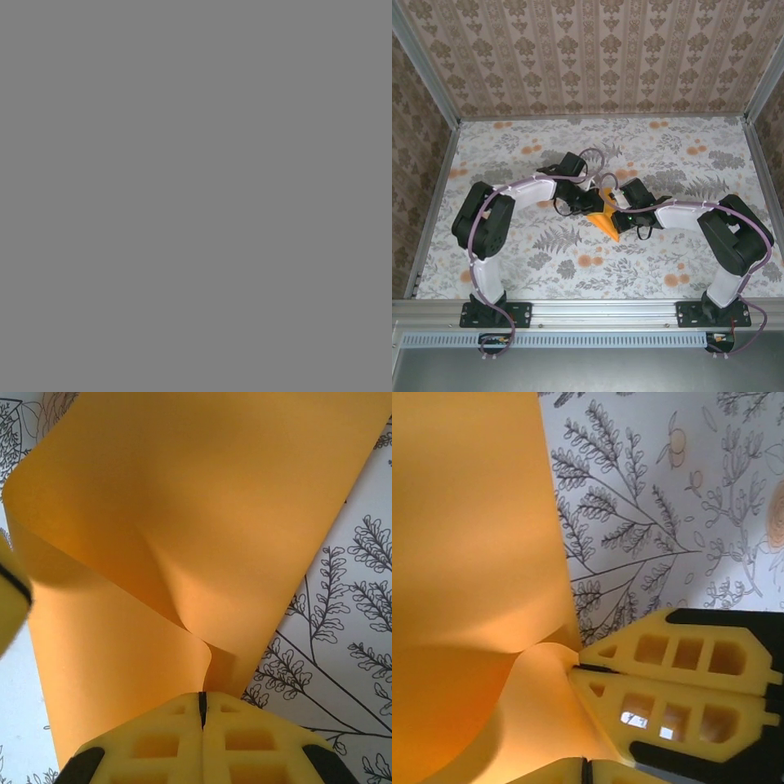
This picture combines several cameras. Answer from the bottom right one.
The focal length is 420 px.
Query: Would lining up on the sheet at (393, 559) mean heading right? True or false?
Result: False.
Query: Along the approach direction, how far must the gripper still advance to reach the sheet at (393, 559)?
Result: Approximately 25 millimeters.
